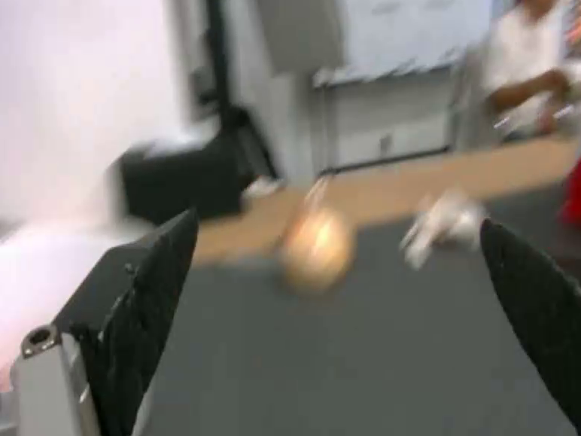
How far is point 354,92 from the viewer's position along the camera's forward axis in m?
3.00

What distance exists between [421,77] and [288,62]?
5.350 ft

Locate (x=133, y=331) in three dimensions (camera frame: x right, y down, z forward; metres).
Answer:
(-0.038, 0.021, 0.090)

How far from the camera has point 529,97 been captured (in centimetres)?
170.3

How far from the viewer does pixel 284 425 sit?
0.26 metres

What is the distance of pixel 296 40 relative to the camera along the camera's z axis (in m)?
1.83

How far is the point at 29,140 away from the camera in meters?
0.66

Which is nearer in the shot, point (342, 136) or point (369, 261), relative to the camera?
point (369, 261)

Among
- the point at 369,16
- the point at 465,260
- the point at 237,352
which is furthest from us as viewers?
the point at 369,16

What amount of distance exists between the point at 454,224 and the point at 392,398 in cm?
23.8

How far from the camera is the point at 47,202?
68.3cm

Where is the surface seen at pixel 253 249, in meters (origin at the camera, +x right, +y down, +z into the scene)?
(-0.051, 0.034, 0.520)

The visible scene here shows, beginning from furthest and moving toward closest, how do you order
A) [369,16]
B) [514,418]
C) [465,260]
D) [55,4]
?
[369,16]
[55,4]
[465,260]
[514,418]

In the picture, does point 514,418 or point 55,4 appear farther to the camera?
point 55,4

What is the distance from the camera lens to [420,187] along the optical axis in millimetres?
669

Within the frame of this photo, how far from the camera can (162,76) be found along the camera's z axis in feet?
2.23

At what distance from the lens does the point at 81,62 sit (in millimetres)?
648

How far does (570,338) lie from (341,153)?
3.08 metres

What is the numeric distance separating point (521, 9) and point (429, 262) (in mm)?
2012

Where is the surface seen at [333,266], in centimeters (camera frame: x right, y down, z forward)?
(4.7, 4.0, 39.5)

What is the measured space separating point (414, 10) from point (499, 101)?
1227 mm

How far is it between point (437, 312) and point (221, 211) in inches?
15.16

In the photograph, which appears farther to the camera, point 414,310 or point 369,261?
point 369,261
